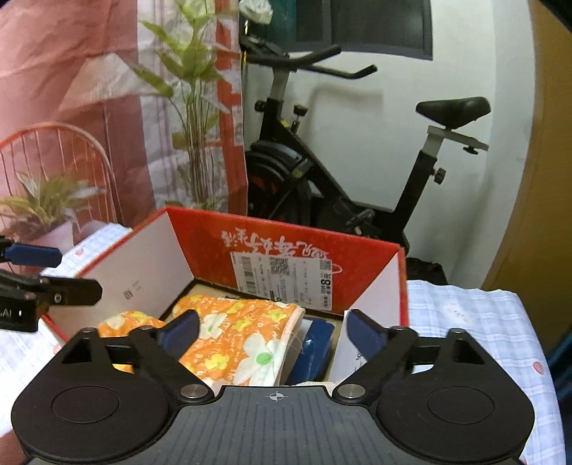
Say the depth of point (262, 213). 111.7 centimeters.
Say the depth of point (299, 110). 83.6 centimeters.
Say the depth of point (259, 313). 22.9 centimeters.
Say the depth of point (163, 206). 73.2 centimeters.
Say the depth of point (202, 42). 59.5 centimeters.
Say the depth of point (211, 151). 80.3 centimeters.
